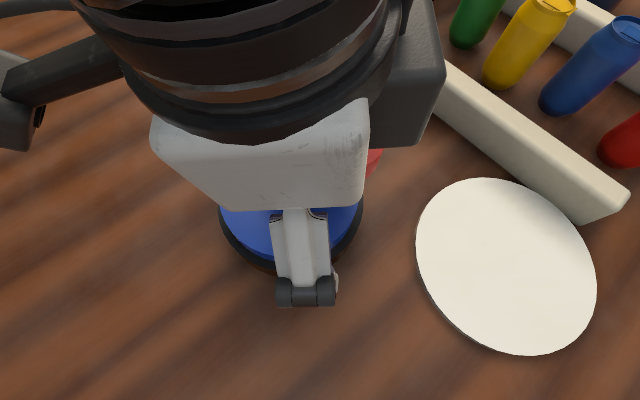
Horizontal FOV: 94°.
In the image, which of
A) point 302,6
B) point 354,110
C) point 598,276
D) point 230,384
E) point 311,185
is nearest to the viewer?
point 302,6

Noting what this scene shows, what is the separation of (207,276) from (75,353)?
9.7 centimetres

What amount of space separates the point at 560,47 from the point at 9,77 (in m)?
0.464

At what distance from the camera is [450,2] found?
0.368 metres

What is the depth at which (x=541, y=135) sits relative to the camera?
0.791 feet

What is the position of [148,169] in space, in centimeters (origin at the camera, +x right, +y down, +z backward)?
(-15.2, -2.7, -26.3)

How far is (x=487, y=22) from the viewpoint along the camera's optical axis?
30.1 cm

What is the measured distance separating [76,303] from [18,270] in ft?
0.183

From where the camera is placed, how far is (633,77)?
306 mm

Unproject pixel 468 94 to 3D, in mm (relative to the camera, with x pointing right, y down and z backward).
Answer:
(128, -91, -257)

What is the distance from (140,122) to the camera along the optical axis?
0.283 m

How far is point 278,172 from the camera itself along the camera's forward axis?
7.6cm

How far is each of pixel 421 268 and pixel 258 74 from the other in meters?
0.213

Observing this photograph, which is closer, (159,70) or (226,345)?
(159,70)

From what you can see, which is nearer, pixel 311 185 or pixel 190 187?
pixel 311 185

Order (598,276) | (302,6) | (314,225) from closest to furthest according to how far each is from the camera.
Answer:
(302,6) < (314,225) < (598,276)

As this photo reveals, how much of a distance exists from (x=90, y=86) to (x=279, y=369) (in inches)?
7.65

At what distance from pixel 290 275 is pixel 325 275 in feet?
0.050

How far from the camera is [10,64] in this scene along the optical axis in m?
0.091

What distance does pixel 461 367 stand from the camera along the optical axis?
208mm

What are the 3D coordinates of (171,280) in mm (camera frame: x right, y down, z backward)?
(-113, 61, -226)

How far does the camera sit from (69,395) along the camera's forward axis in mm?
195

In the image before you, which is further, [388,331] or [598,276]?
[598,276]
